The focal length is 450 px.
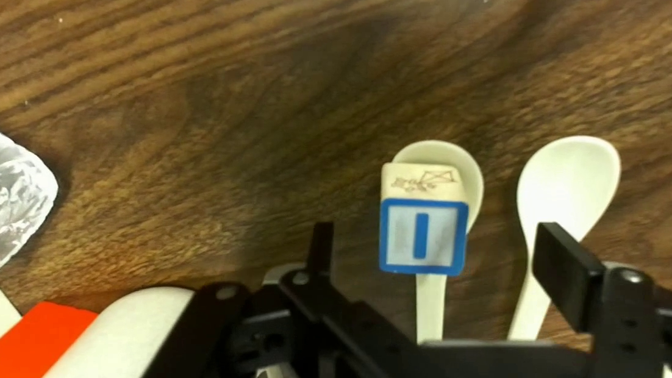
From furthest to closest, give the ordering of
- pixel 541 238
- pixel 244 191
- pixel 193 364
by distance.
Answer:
pixel 244 191, pixel 541 238, pixel 193 364

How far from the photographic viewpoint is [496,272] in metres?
0.194

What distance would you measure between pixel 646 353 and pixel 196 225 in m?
0.167

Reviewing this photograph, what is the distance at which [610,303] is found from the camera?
0.099 metres

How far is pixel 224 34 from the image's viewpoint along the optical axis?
0.545 feet

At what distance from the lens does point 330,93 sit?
0.560ft

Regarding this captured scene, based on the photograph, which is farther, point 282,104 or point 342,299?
point 282,104

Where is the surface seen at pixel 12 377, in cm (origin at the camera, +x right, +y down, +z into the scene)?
(-12.7, 7.4, 18.2)

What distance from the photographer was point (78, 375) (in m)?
0.168

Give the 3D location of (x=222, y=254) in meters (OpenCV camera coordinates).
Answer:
(-0.051, 0.029, 0.203)

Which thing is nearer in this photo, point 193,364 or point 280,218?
point 193,364

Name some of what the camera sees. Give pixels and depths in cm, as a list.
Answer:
- slim pale long-handled wooden spoon [439,152]: 16.9 cm
- small pale cube-shaped wooden block [423,219]: 14.6 cm

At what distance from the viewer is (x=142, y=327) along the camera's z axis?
0.614 ft

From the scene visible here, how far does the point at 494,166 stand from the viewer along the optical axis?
0.575 ft

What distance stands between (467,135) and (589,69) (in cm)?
4.8

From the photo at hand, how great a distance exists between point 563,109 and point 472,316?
10.0 cm

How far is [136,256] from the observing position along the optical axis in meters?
0.208

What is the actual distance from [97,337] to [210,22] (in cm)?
13.4
